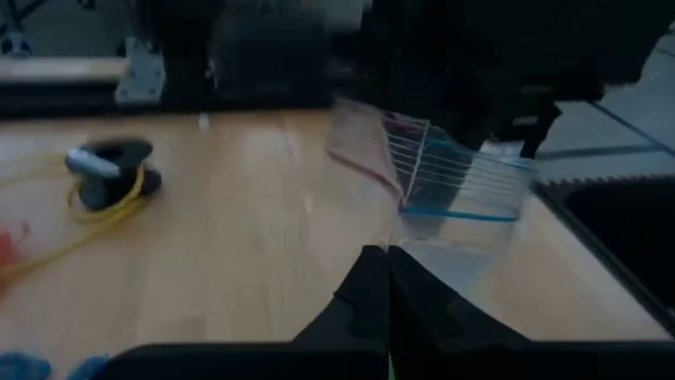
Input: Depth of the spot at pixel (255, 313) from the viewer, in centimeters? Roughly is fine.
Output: About 27 centimeters from the camera.
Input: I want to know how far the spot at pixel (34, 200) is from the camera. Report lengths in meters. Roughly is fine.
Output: Roughly 0.34 meters from the viewpoint.
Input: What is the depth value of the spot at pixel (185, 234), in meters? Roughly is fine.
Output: Maybe 0.32 meters.
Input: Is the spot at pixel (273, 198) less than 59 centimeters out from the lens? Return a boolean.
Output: true
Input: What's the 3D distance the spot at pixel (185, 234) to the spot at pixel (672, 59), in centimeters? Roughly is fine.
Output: Best guess: 460 centimeters.
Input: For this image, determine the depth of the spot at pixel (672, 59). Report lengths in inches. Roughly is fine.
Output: Approximately 133 inches.
